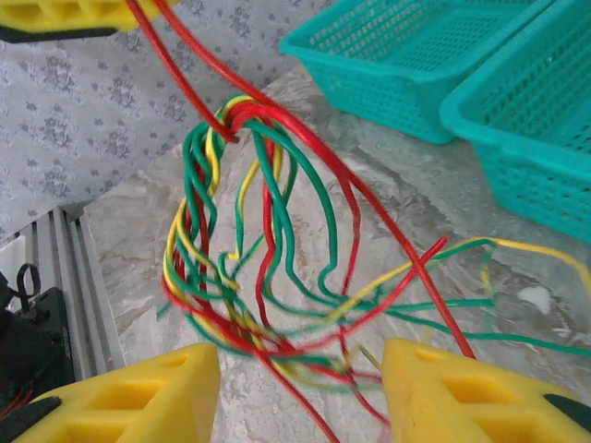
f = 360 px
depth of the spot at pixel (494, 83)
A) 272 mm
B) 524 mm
A)
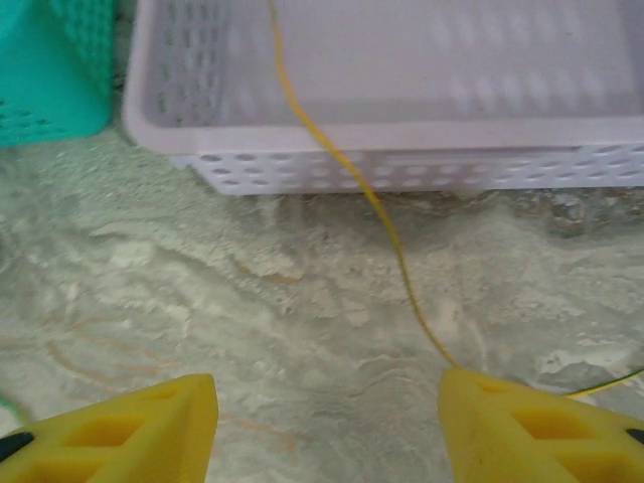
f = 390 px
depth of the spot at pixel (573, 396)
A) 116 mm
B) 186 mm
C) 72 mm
B)
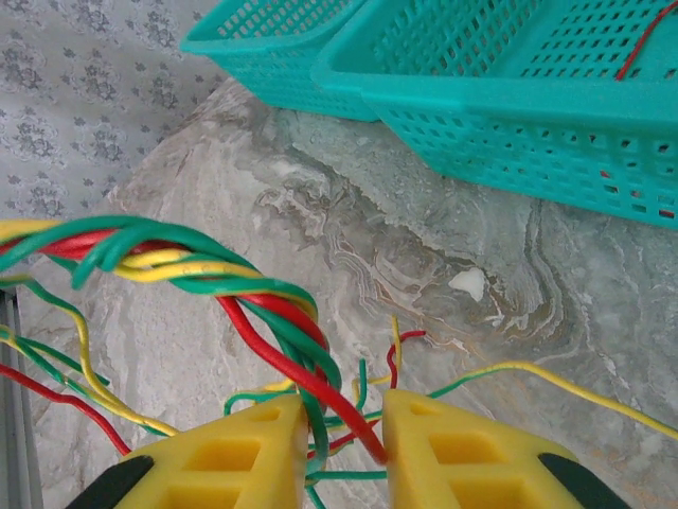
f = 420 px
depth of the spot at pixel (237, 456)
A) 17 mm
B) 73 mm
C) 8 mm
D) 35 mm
B)
